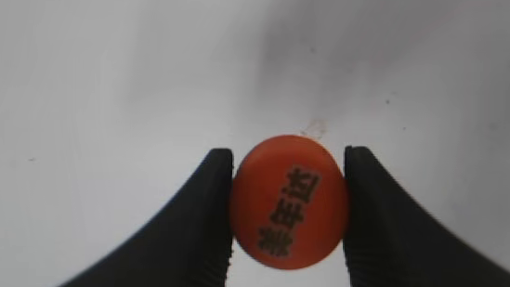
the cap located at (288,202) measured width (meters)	0.03
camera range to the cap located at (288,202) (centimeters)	10
